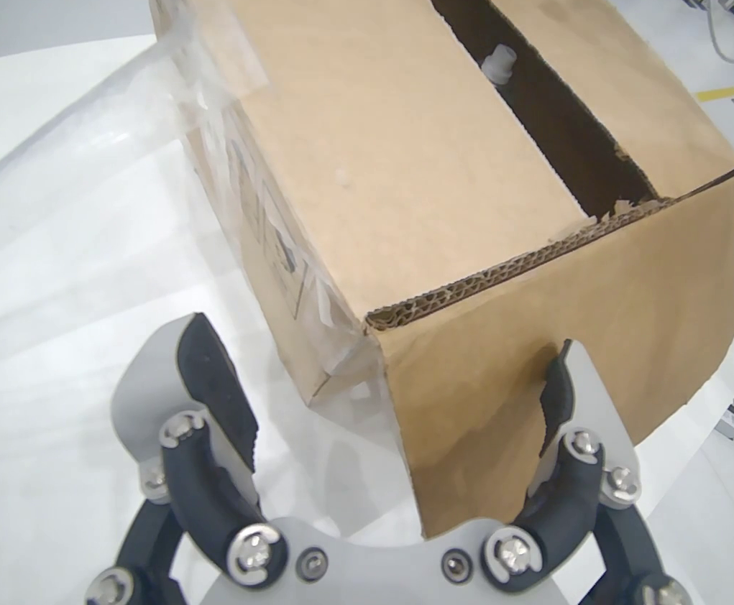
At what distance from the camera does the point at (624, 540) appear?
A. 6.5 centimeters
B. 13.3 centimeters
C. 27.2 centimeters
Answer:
A
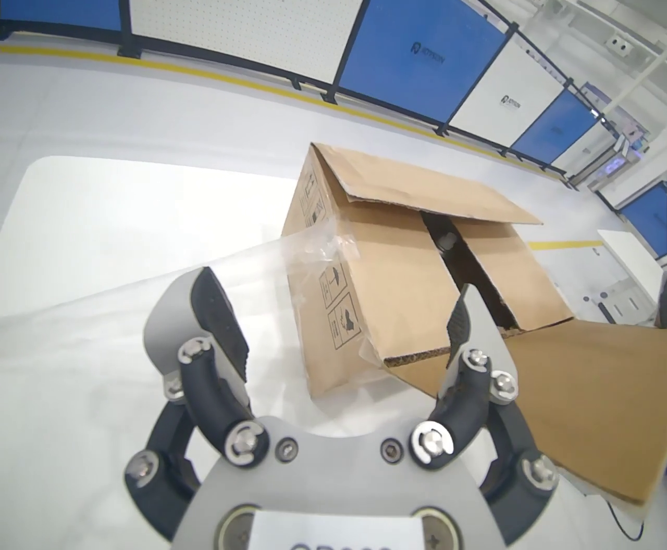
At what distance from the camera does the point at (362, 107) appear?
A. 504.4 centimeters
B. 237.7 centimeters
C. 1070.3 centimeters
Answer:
B
